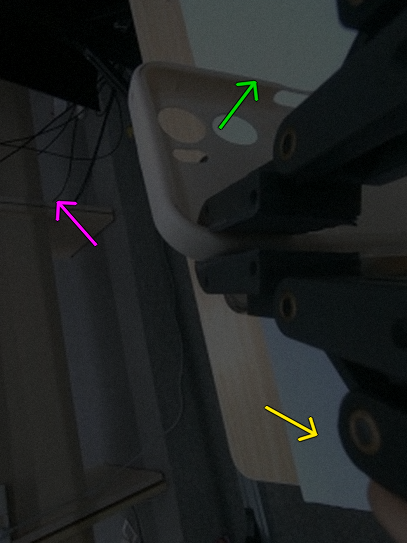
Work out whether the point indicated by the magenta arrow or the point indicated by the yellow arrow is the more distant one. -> The point indicated by the magenta arrow.
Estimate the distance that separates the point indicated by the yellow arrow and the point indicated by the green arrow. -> 24.8 cm.
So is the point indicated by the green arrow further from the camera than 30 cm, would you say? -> No.
